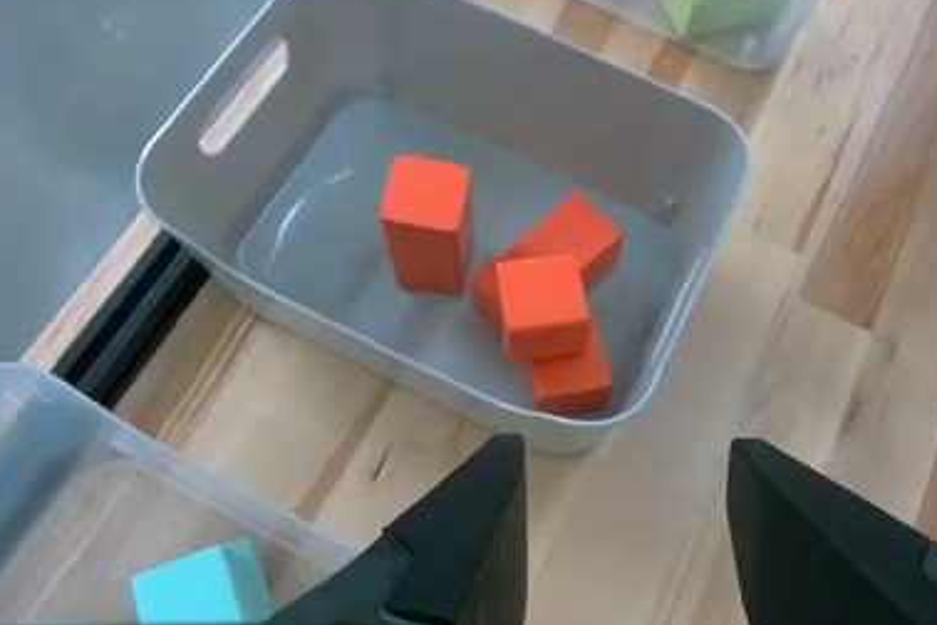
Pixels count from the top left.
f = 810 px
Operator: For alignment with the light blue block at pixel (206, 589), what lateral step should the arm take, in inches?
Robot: Left 5.1in.
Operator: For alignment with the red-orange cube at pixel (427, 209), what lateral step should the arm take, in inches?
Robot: Left 2.6in.
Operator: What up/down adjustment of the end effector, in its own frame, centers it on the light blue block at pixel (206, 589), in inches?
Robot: Down 4.2in.
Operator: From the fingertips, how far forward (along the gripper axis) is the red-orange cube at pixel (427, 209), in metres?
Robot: 0.201m.
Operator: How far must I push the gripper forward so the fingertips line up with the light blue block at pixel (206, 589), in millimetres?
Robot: 116mm.
